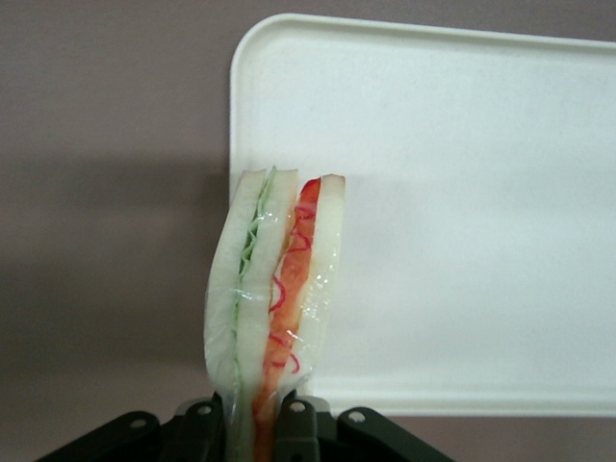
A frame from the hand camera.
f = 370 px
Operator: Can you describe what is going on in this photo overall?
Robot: A black gripper at the bottom of the view is at the lower end of a wedge-shaped sandwich in clear plastic wrap. The sandwich overlaps the left edge of an empty white tray with rounded corners. Both are seen against a plain grey-brown surface, with a dark shadow on the left.
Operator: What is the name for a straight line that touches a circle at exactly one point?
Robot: A straight line that touches a circle at exactly one point is called a tangent.
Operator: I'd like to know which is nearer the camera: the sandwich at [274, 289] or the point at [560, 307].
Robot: the sandwich at [274, 289]
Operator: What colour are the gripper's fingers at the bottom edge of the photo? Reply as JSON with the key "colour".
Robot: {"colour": "black"}
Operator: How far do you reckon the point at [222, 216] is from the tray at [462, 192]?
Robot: around 16.0 cm
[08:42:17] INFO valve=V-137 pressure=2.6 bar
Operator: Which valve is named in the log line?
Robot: Valve V-137
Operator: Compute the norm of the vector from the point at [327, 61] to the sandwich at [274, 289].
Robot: around 15.2 cm
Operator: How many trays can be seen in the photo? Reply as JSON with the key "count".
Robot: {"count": 1}
